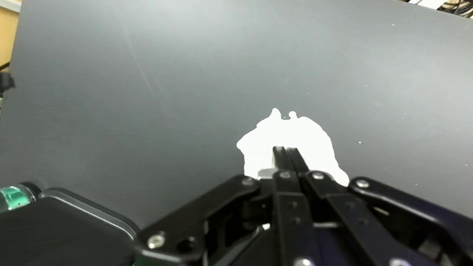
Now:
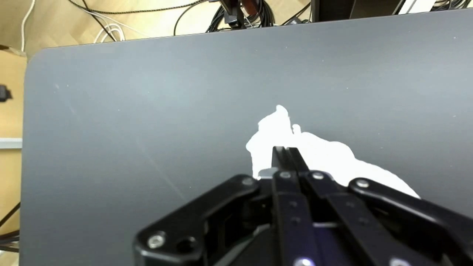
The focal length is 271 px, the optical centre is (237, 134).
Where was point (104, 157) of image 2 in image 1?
[91, 34]
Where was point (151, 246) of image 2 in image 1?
on the gripper
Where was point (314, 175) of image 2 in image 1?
on the gripper
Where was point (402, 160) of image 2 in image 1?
[318, 107]
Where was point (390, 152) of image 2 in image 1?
[312, 98]
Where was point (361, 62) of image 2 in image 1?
[319, 21]
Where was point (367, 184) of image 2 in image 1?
on the gripper
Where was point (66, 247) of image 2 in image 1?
[44, 100]
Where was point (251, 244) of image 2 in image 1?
on the gripper
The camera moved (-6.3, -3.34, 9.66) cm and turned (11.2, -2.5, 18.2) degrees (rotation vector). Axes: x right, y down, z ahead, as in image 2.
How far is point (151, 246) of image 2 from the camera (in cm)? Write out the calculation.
In image 1: it moves with the camera, so can't triangulate
Estimated depth ≈ 8.3 cm
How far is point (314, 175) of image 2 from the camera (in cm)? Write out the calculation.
In image 1: it moves with the camera, so can't triangulate
Estimated depth ≈ 12.8 cm
